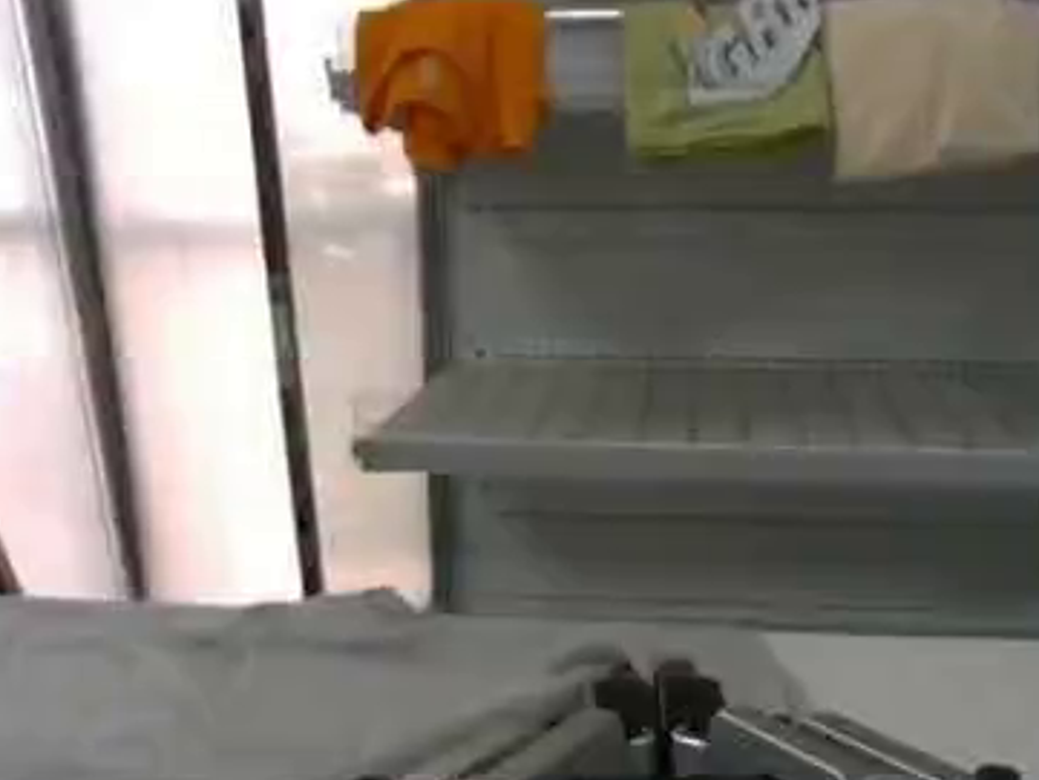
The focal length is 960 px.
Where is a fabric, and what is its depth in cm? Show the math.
Pixel: (723, 61)
Endpoints: (626, 83), (824, 69)
Apparent size = sqrt((824 - 626)^2 + (83 - 69)^2) = 198 px
Physical size ≈ 18.1 cm
Depth = focal length * physical size / apparent size = 960 * 18.1 / 198 = 87.8 cm
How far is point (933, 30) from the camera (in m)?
0.856
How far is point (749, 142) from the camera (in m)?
0.878
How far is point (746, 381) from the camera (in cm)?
122.7
